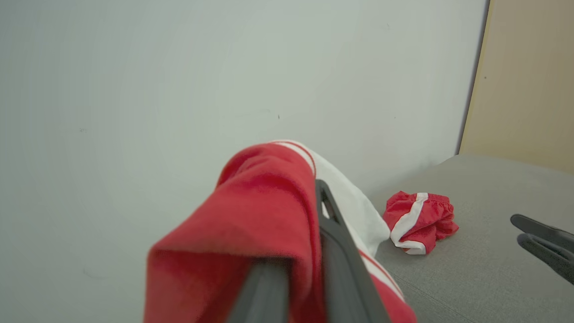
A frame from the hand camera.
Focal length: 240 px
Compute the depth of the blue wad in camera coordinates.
not found
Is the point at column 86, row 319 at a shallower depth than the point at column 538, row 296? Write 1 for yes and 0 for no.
0
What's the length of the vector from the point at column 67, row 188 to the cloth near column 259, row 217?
44.1 centimetres
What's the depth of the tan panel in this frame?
102.9 centimetres
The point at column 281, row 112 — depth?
58.9 centimetres
